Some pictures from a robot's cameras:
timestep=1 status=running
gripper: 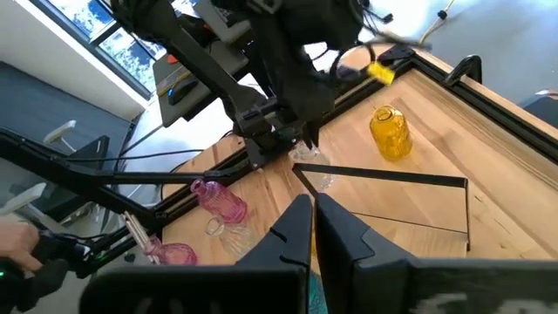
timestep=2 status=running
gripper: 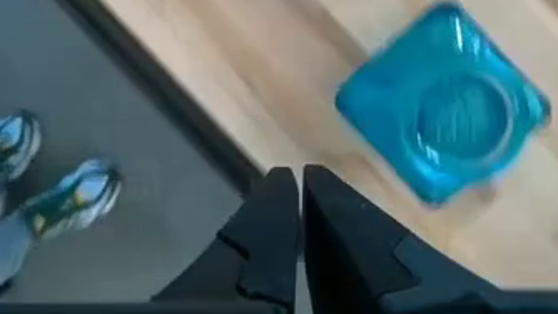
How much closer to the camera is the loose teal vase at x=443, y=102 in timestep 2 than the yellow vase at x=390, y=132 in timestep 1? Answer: 10.2 inches
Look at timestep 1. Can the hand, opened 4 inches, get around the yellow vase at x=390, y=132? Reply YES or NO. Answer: YES
